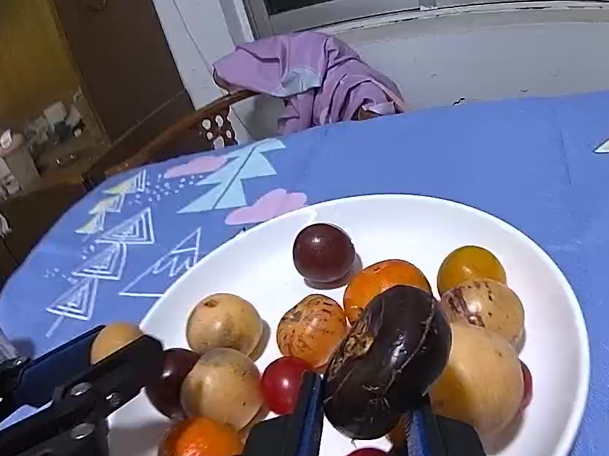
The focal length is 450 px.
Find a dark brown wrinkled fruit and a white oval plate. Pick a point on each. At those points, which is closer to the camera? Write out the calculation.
Dark brown wrinkled fruit: at (392, 359), depth ≈ 10.4 cm
White oval plate: at (562, 373), depth ≈ 18.5 cm
Comparison: 10.4 < 18.5
Answer: dark brown wrinkled fruit
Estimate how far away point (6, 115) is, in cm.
128.0
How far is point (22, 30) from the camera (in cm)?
82.1
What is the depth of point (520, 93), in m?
1.147
